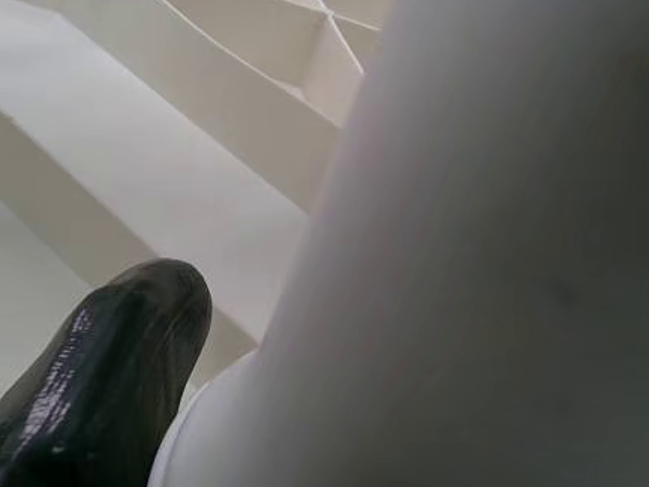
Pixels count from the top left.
**Question:** In the actual world, the surface at (559, 2) is how far from the surface at (66, 405) (cm)?
**Answer:** Approximately 7.3 cm.

**Question:** Taking 3.3 cm as the threshold, is the surface at (559, 2) beyond it from the camera? True or false?
**Answer:** True.

**Question:** What depth does the camera see the surface at (631, 120) at (cm)?
**Answer:** Approximately 7.3 cm.

**Question:** Quick one: depth of the surface at (559, 307) (cm)?
**Answer:** Approximately 8.3 cm.

**Question:** is the surface at (646, 236) further away than 17 cm from cam
True or false?
**Answer:** False.

**Question:** Estimate how far from the lens the surface at (460, 170) is. (Unit: cm)
**Answer:** Approximately 7.9 cm.

**Question:** What's the as-the-crow-flies distance from the surface at (487, 189) to the surface at (646, 236) (cm)?
**Answer:** Approximately 2.0 cm.

**Question:** What's the camera depth reading for the surface at (66, 405) (cm)?
**Answer:** Approximately 6.0 cm.

